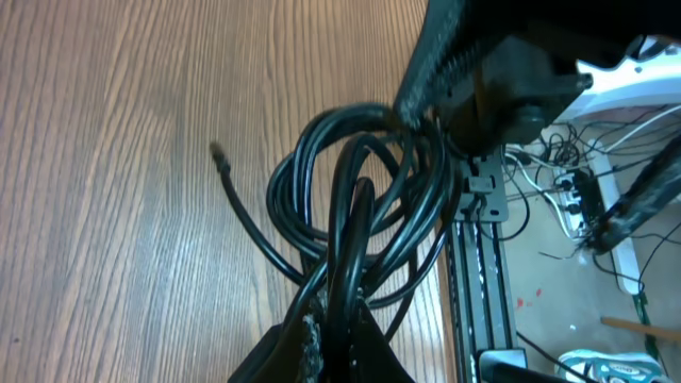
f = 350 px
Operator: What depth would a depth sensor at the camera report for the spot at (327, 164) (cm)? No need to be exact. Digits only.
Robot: 39
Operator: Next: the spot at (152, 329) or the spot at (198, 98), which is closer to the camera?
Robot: spot at (152, 329)
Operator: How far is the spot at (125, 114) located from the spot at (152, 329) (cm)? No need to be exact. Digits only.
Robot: 22
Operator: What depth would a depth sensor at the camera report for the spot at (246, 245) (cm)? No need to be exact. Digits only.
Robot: 34
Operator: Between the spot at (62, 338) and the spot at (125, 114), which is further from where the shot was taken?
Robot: spot at (125, 114)
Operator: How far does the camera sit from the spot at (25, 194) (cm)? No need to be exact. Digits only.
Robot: 32
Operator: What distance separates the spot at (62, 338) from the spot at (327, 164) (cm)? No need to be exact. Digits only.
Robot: 29
